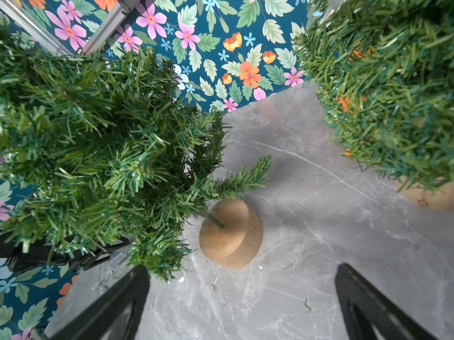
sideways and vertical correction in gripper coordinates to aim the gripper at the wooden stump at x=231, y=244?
Left: 1.1 centimetres, down: 15.8 centimetres
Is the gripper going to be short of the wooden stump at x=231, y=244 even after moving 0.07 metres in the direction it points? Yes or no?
Yes
